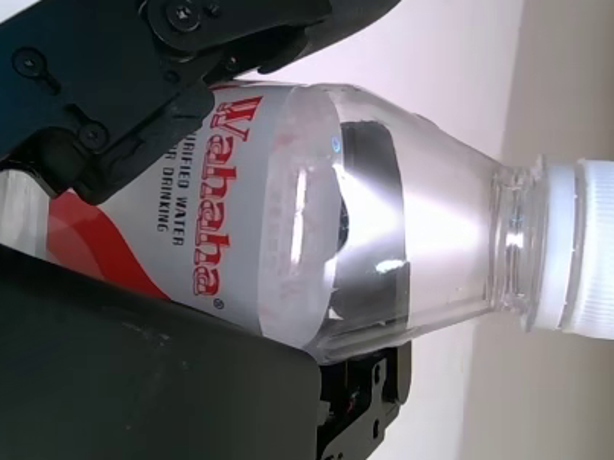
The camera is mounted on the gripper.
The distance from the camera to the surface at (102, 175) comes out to seventy-eight millimetres.
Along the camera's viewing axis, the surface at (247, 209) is ninety-three millimetres out.
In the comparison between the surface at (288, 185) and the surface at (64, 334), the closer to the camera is the surface at (64, 334).
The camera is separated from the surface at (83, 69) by seventy-three millimetres.
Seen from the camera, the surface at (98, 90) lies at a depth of seventy-four millimetres.
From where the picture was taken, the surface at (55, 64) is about seventy-one millimetres away.
